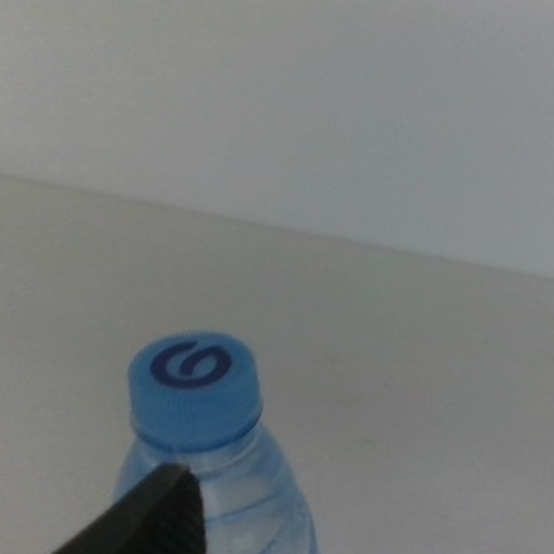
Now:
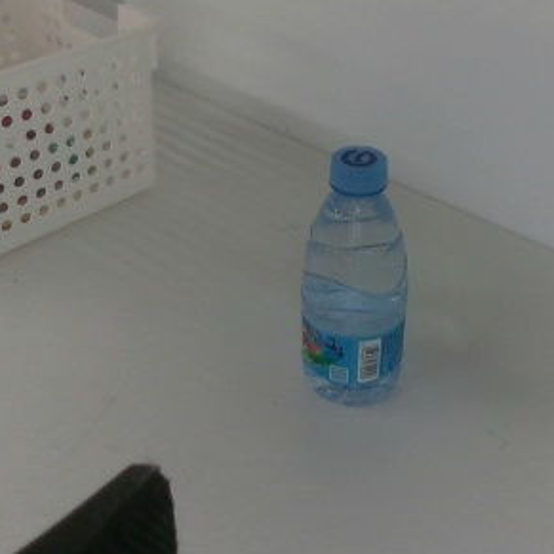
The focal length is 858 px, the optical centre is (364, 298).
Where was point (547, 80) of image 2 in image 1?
[127, 23]
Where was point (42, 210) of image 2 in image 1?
out of view
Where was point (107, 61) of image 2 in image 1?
out of view
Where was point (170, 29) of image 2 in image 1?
out of view
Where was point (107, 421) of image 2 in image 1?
out of view
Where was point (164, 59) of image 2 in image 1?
out of view
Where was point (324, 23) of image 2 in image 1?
out of view
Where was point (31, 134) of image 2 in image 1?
out of view
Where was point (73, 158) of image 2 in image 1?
out of view
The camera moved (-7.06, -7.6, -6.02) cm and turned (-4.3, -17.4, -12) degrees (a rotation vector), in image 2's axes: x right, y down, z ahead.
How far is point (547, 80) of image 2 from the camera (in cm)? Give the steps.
Same point in image 1: (127, 23)
Lens distortion: small
With the camera's turn undone = (127, 23) rotated by (4.3, 17.4, 12) degrees = (457, -58)
Shift in y = -58 − 80 = -138 px
Pixels from centre = -58 − 298 = -356 px
Depth = (focal length × move down − pixels from centre × move ahead) / shift = (858 × (-7.6) − (-356) × (-6.02)) / (-138) = (-6520.8 − 2143.12) / (-138) = -8663.92 / (-138) = 62.8 cm
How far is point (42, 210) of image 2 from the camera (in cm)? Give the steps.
Same point in image 1: out of view, so can't triangulate
Estimated depth ≈ 65.5 cm
